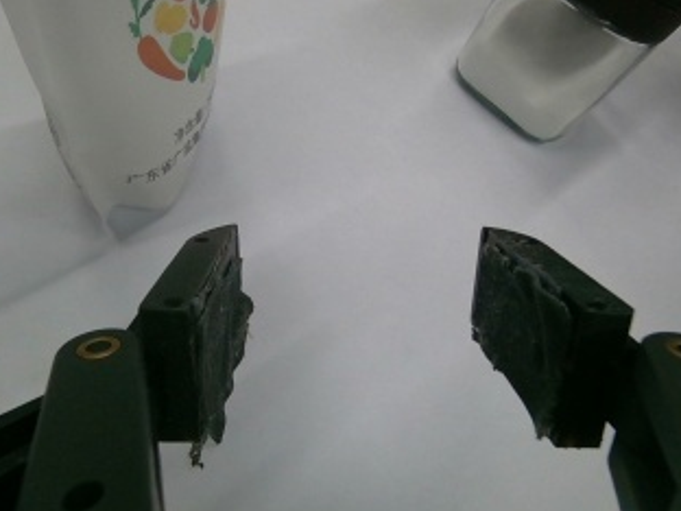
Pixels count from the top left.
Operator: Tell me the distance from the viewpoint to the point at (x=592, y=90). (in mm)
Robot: Its depth is about 230mm.
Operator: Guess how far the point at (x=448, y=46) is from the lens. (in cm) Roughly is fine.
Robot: That's 28cm.
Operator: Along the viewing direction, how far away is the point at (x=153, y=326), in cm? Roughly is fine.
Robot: About 7cm.
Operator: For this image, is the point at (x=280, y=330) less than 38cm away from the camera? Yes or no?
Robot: Yes.
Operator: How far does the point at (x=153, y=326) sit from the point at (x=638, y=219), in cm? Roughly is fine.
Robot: Looks like 26cm.
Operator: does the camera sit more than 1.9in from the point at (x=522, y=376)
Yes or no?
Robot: Yes.
